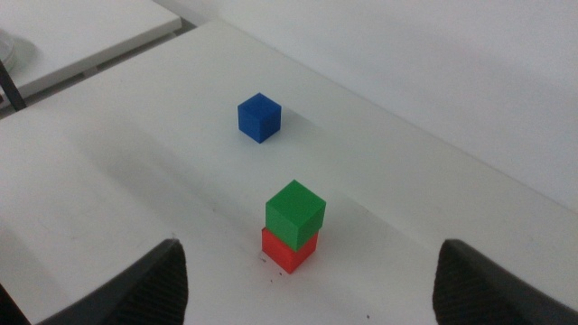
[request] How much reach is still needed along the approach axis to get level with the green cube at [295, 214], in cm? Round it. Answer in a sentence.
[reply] In the gripper's forward direction, the gap from the tips to the green cube at [295, 214] measures 31 cm.
